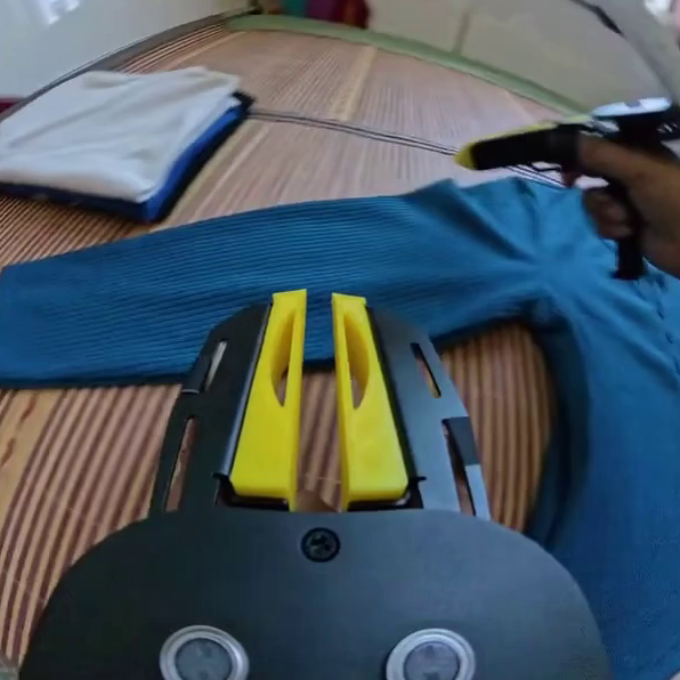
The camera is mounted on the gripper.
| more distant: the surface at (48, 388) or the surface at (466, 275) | The surface at (466, 275). |
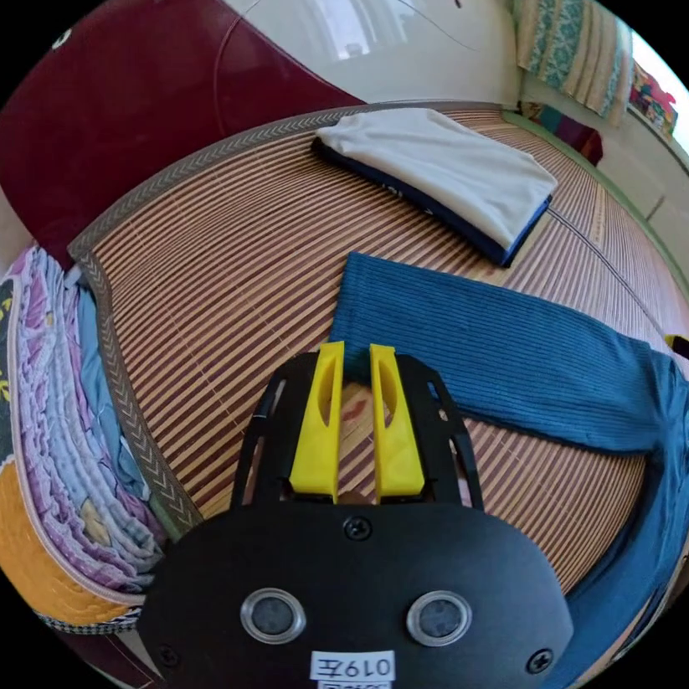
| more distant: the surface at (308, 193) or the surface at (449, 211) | The surface at (308, 193). |
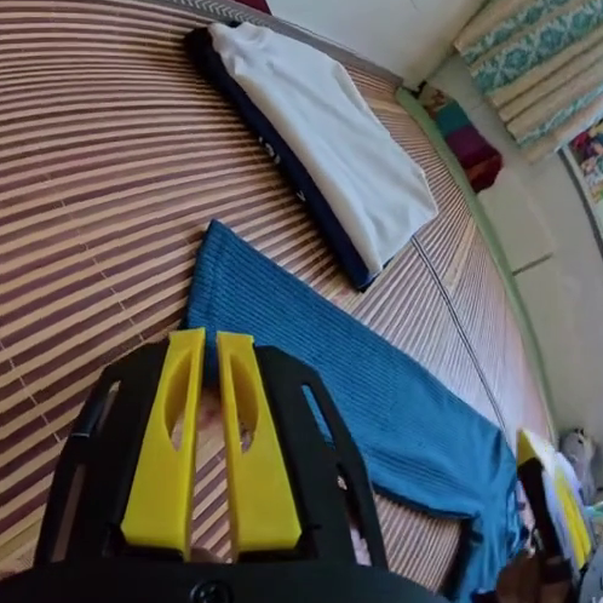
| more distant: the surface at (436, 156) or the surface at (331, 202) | The surface at (436, 156). |
